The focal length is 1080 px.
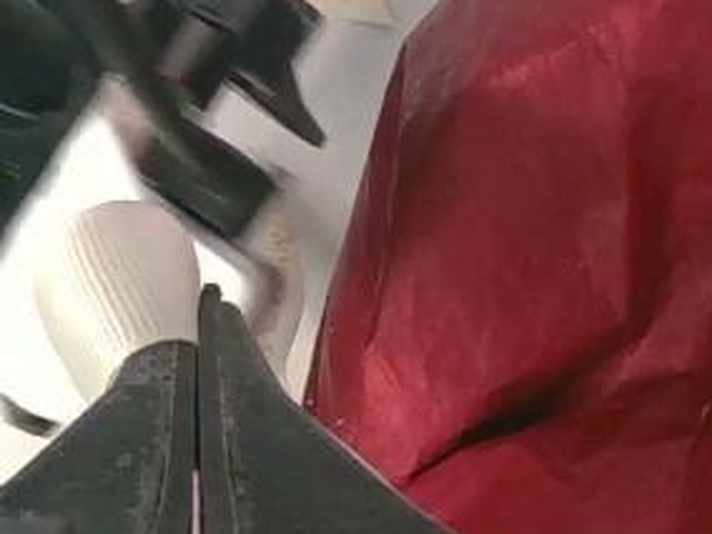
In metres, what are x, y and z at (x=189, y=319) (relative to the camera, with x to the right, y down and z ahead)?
(-0.028, 0.009, 0.177)

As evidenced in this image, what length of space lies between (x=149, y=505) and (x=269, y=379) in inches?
1.28

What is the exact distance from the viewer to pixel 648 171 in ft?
0.80

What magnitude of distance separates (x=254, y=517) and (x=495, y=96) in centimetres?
19.0

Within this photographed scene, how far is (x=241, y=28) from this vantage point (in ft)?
0.77

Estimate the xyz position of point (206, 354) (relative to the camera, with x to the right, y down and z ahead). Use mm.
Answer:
(-17, 10, 121)

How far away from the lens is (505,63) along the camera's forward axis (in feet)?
0.84

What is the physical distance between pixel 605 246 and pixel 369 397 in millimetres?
68

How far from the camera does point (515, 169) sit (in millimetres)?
253

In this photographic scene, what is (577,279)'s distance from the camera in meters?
0.25

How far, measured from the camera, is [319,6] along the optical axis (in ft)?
1.31

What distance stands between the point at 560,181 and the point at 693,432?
6.0 cm

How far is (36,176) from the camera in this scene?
229mm

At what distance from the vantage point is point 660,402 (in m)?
0.25

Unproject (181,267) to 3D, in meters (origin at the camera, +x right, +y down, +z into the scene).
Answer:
(-0.030, 0.000, 0.181)

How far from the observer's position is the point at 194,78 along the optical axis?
0.23 m

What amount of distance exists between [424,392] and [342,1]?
18.4 centimetres

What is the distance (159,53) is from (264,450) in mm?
158

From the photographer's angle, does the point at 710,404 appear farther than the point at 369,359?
No
